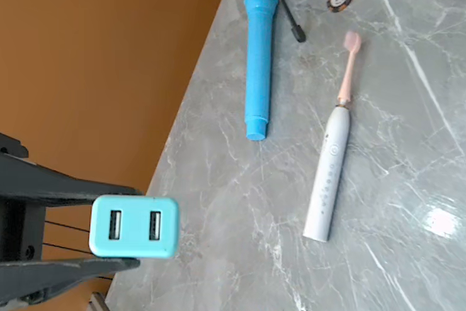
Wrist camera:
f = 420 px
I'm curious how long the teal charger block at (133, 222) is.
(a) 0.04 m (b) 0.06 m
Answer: a
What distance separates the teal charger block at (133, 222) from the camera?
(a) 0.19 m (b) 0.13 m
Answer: a
